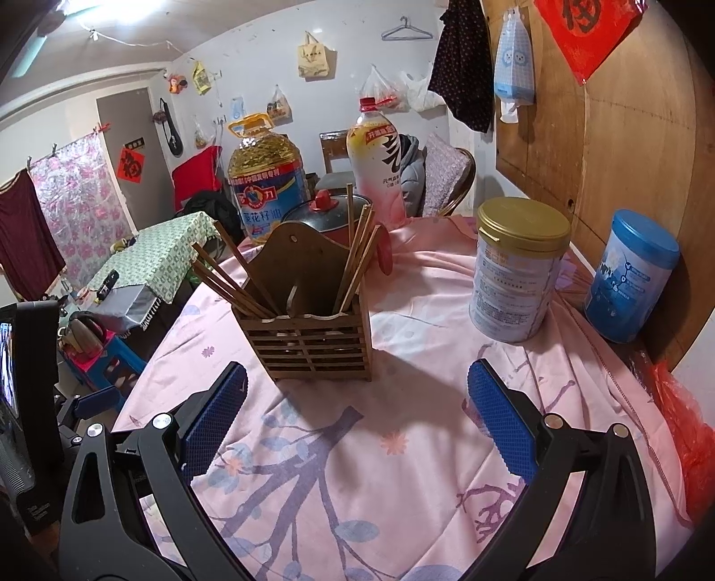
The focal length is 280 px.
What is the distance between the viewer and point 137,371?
1080mm

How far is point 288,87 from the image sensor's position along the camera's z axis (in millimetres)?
1942

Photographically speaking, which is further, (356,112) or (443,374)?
(356,112)

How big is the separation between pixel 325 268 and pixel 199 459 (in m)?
0.253

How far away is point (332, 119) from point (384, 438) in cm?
250.4

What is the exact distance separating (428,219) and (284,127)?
90.52 inches

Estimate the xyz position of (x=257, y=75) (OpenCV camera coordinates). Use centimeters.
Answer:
(-93.4, -194.6, 186.0)

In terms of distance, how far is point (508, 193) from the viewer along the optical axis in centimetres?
95.5

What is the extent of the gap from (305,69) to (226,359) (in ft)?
7.779

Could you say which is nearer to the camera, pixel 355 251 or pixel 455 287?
pixel 355 251

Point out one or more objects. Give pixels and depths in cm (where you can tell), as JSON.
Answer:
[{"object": "oil jug", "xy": [268, 183], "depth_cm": 50.5}, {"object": "gold-lidded tin", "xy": [519, 273], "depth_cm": 28.5}, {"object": "drink bottle", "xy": [376, 157], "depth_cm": 47.0}, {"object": "blue tin", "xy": [630, 277]}, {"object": "pot", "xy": [322, 215], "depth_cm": 45.9}]

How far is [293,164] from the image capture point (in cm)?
51.8

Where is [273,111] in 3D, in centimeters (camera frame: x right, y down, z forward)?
(-77.4, -159.2, 206.7)

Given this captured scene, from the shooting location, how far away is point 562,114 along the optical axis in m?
0.442

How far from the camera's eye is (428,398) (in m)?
0.308

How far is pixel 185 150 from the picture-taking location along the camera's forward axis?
7.655ft

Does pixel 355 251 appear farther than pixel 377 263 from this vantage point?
No

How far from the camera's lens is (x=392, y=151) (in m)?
0.472
